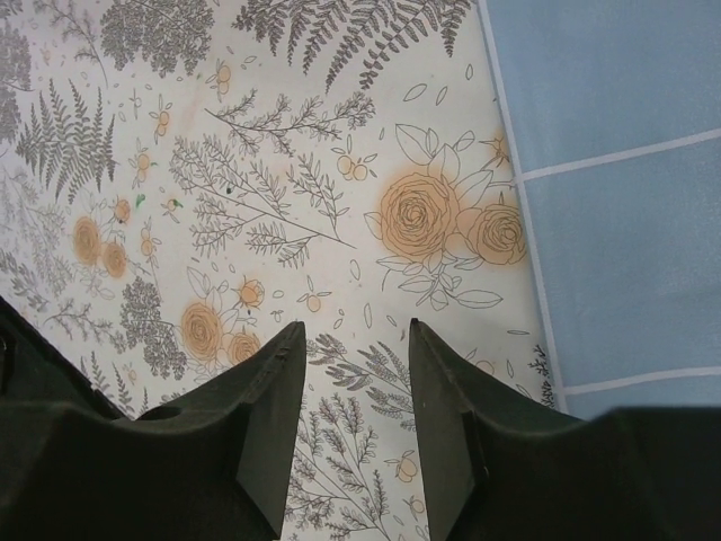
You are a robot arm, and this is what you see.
Input: The point at (403, 267) and the point at (21, 144): which one is nearer to the camera?
Output: The point at (403, 267).
Input: Less than 450 millimetres between the lens and the point at (374, 292)?
Output: Yes.
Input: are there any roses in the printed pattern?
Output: yes, there are line-drawn roses with orange tinting.
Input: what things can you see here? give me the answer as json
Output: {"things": ["floral patterned cloth or sheet", "blue cloth with pale stripes", "two dark gripper fingers", "dark object at the left edge"]}
Input: Guess how far the blue mat @ (607, 169) is from the lens. A rough figure will do. Say it as you would aloud.
Output: One hundred sixty-two millimetres.
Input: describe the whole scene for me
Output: the camera looks down past two dark gripper fingers at a pale surface printed with ferns, leafy sprigs and orange-tinted roses. a blue cloth-like piece with pale stripes covers the right side, and part of something dark shows at the left edge. there's nothing held between the fingers.
